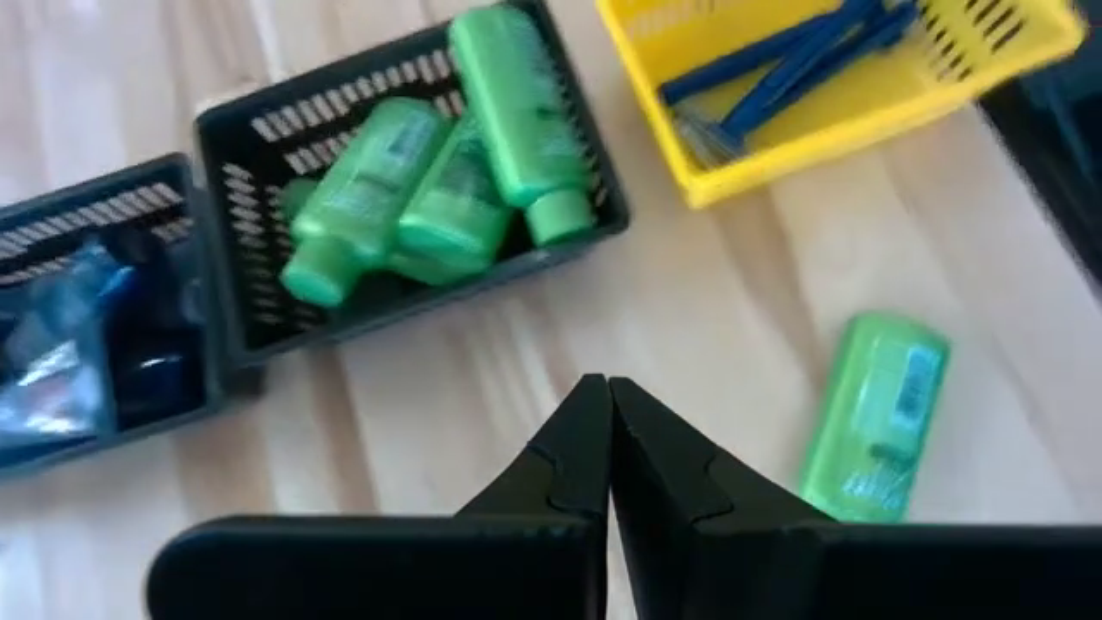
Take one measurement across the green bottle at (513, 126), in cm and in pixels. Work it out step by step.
Physical span ≈ 3.5 cm
Edge pixels: (484, 137), (567, 108)
Apparent span = √((567 - 484)² + (137 - 108)²) = 88 px
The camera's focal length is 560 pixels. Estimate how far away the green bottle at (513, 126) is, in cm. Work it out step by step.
Distance from the camera = focal length · physical span / apparent span = 560 · 3.5 / 88 = 22.3 cm
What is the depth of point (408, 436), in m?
0.252
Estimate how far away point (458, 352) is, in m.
0.258
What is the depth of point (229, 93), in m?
0.304
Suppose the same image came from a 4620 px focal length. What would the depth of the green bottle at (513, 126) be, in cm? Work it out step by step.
Distance from the camera = focal length · physical span / apparent span = 4620 · 3.5 / 88 = 183.8 cm
